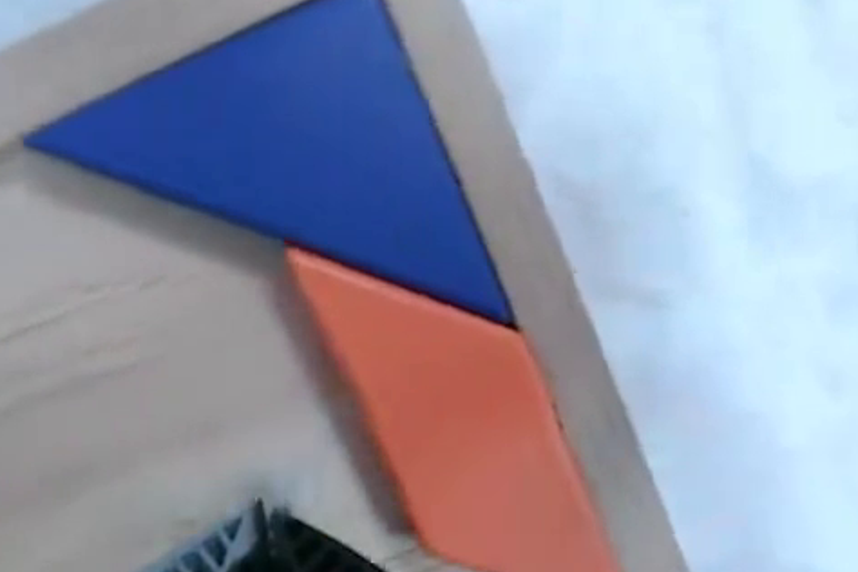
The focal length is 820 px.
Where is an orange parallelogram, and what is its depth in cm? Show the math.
Location: (467, 417)
Endpoints: (387, 471), (550, 393)
Apparent span = √((550 − 387)² + (471 − 393)²) = 181 px
Physical span ≈ 2.6 cm
Depth = focal length × physical span / apparent span = 820 × 2.6 / 181 = 11.8 cm
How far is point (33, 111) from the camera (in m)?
0.11
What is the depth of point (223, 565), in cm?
10.8
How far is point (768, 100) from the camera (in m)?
0.12
